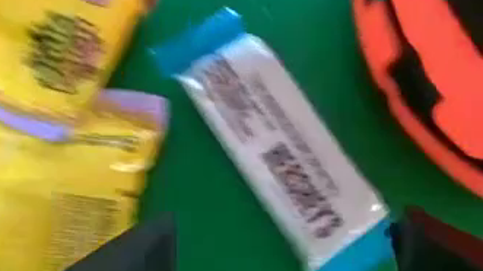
The distance between the lens and the white-with-blue packet is 5.7 inches.
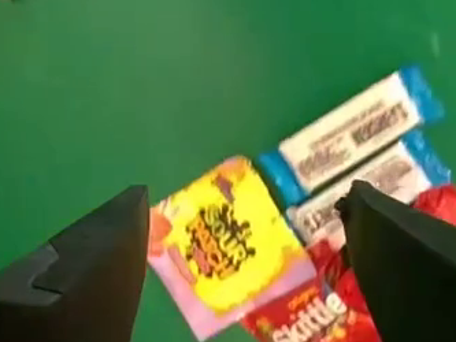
The distance between the lens and the red packet at pixel (312, 324) is 9.3 inches.
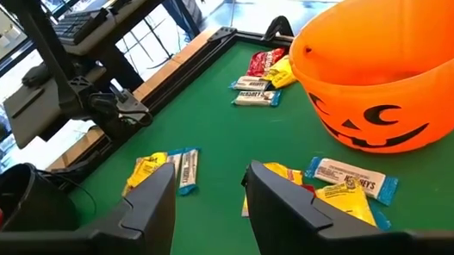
The distance between the lens and the orange bucket at pixel (381, 74) is 15.1 inches.
